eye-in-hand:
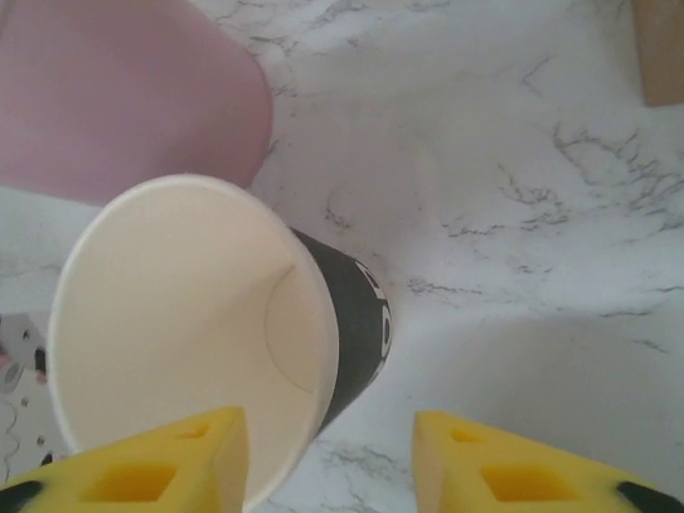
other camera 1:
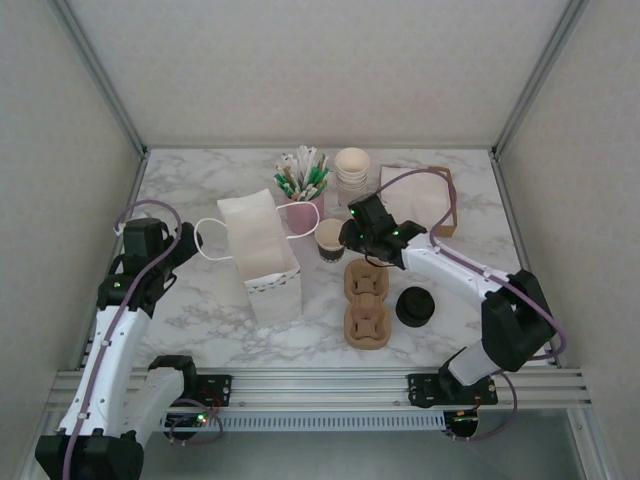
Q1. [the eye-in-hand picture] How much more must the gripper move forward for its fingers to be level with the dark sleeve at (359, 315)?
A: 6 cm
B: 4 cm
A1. A

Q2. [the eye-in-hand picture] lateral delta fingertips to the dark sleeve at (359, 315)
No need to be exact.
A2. 1 cm to the right

